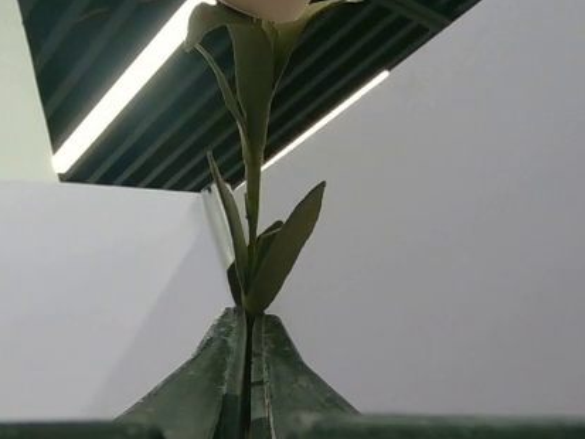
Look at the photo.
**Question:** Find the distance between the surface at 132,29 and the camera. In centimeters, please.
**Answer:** I'd estimate 230.3 centimeters.

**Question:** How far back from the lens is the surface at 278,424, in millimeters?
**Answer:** Its depth is about 76 millimeters.

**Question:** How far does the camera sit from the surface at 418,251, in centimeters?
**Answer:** It's about 70.0 centimeters away.

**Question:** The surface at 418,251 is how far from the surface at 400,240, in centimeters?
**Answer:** My estimate is 2.7 centimeters.

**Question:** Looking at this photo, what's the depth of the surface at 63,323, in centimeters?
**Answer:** The camera is 65.3 centimeters from the surface at 63,323.

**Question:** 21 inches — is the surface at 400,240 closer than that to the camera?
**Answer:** No

